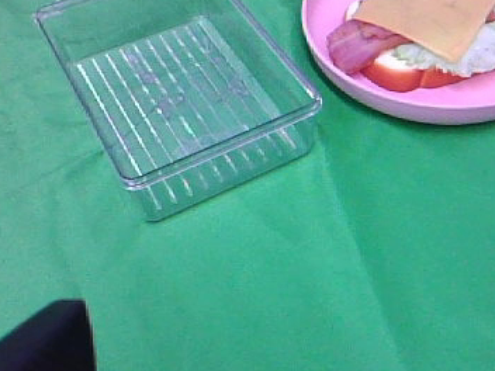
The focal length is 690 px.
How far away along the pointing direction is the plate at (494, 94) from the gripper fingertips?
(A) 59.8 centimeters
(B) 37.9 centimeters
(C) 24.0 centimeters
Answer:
(B)
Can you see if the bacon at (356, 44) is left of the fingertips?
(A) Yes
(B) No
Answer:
(B)
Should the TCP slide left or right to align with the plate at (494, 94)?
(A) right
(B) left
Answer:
(A)
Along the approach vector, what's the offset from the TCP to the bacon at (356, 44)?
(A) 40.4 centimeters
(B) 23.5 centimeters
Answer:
(A)
